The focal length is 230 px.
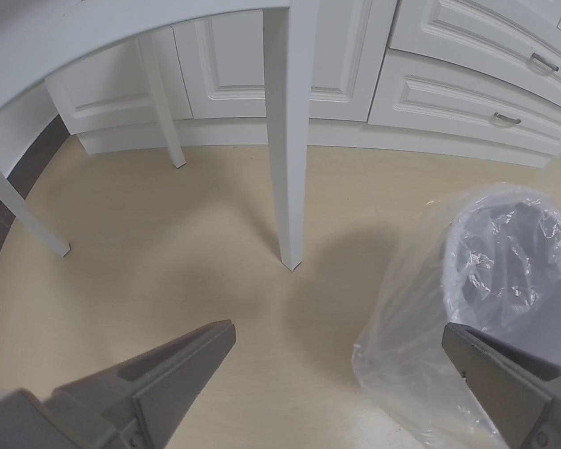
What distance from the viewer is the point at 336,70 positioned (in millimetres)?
386

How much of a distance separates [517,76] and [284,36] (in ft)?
1.964

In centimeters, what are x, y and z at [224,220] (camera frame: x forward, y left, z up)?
(44.9, 10.7, 0.8)

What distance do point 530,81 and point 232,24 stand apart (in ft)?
2.222

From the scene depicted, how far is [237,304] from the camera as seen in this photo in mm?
356

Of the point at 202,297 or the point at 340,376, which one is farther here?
the point at 202,297

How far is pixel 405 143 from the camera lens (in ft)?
1.723

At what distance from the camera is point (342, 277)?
1.214 feet

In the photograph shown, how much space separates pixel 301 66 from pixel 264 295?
31.7 centimetres

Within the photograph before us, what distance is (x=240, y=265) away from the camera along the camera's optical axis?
393 mm

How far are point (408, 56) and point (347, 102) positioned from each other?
0.527 ft

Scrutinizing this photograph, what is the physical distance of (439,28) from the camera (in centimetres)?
26.7

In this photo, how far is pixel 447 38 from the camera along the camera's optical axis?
27.8cm

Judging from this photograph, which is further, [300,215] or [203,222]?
[203,222]

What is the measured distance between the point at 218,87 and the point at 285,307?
44.0 centimetres

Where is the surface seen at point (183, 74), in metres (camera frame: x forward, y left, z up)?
(0.411, 0.211, 0.294)

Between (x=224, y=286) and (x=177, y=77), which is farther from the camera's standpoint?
(x=177, y=77)

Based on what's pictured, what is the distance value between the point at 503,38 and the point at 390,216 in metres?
0.462

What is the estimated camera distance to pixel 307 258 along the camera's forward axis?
0.394 m

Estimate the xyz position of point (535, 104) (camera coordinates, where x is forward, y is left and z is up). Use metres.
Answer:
(0.319, -0.653, 0.323)

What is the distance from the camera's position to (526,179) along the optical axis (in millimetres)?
478
